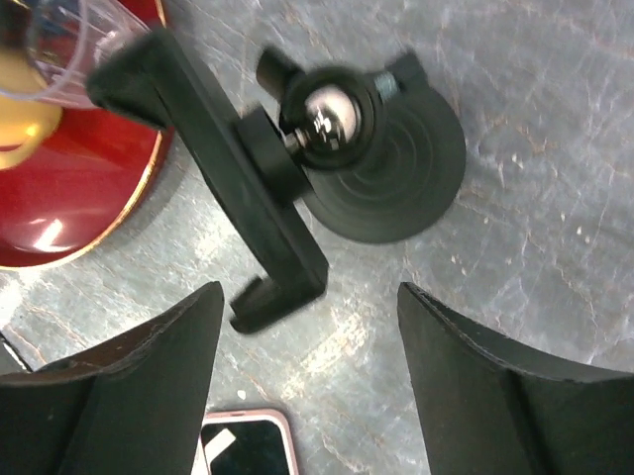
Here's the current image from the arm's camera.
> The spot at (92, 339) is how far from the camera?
336 millimeters
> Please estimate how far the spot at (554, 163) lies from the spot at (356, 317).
163 millimeters
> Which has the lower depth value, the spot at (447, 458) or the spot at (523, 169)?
the spot at (447, 458)
